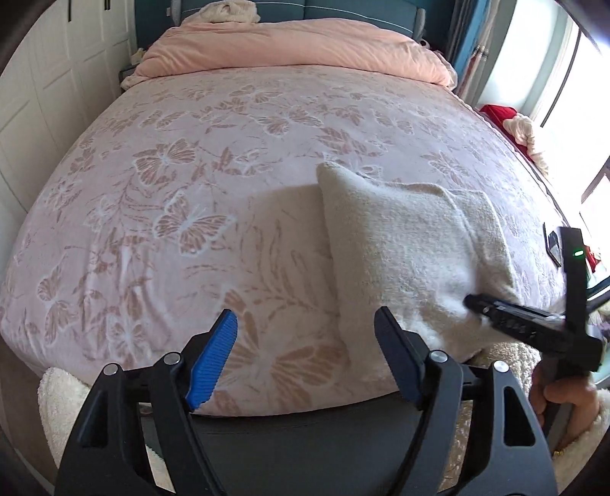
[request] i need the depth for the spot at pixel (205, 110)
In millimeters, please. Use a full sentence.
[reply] From the viewpoint of this photo, the spot at pixel (205, 110) is 464mm away.
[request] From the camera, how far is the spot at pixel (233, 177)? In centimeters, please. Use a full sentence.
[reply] From the lens, the spot at pixel (233, 177) is about 33.9cm away.
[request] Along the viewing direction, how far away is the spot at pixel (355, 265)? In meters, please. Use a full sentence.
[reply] Looking through the camera, the spot at pixel (355, 265) is about 0.210m away.
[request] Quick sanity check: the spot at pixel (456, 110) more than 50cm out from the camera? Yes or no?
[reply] yes
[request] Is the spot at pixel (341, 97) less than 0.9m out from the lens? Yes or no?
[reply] yes
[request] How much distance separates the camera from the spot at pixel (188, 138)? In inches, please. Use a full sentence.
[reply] The distance between the lens and the spot at pixel (188, 138) is 15.5in.
